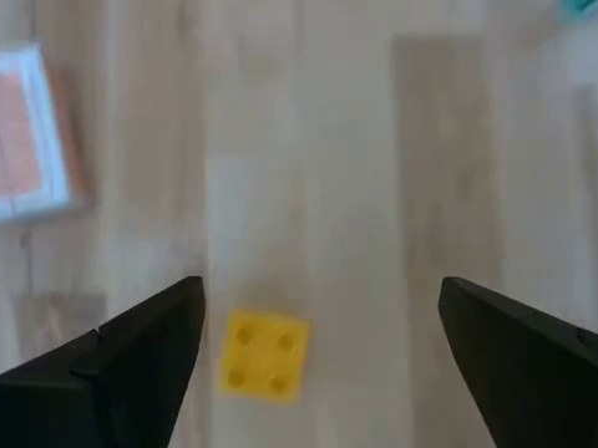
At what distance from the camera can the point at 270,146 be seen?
18.3cm

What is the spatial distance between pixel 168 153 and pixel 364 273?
0.102 metres

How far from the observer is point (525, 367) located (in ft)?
0.245

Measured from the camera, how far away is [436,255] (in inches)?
7.26

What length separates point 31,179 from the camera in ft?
0.506

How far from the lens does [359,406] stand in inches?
6.92

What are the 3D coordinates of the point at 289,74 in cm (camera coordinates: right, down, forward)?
(-0.4, -6.9, 18.6)

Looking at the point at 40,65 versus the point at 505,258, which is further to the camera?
the point at 505,258

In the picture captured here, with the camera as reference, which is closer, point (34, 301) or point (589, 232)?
point (34, 301)

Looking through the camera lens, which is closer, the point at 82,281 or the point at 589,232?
the point at 82,281

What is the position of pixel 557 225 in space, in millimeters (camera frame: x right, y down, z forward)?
(121, 1, 191)

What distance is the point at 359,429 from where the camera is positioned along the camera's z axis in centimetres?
17.5

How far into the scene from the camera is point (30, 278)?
169mm

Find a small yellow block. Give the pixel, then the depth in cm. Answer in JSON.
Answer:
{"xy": [264, 355], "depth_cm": 15.5}

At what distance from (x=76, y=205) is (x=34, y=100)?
0.044 m

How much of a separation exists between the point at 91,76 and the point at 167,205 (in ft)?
0.224

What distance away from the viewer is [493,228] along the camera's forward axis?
18.8cm

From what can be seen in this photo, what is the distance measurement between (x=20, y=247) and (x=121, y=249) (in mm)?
43
